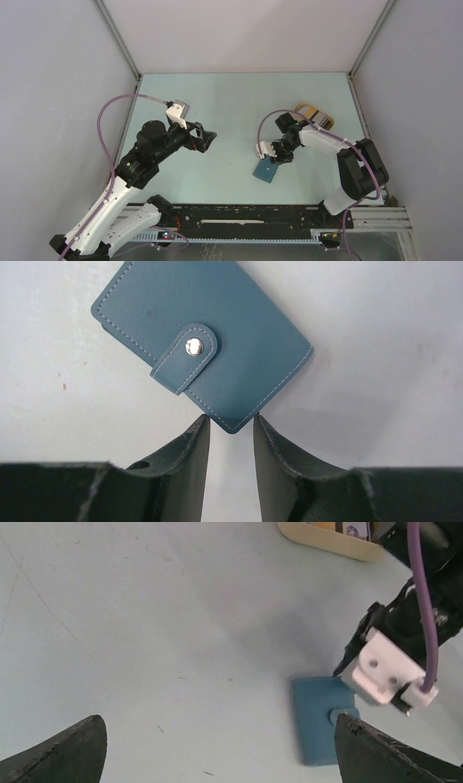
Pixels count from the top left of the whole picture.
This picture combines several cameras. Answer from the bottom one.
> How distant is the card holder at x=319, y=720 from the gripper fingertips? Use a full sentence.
Right now, the card holder at x=319, y=720 is 13.0 inches from the gripper tips.
